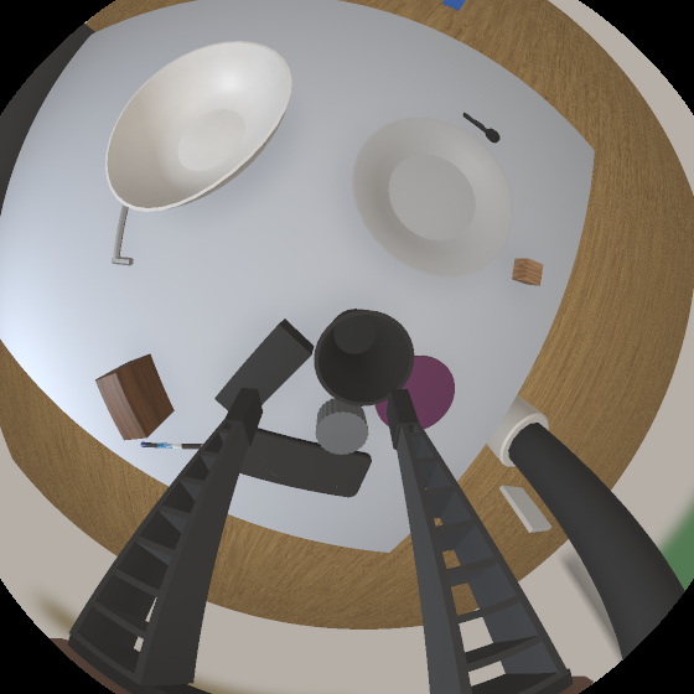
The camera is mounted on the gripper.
far object the phone at pixel (304, 465) vs point (314, 580): point (314, 580)
deeper object, the coaster at pixel (426, 390) vs the block at pixel (269, 364): the coaster
depth reading for the bowl at pixel (197, 124): 173 mm
measured distance the coaster at pixel (426, 390) to the cup at pixel (363, 357): 83 mm
distance camera to point (474, 436): 293 mm
camera range to point (330, 175): 207 mm
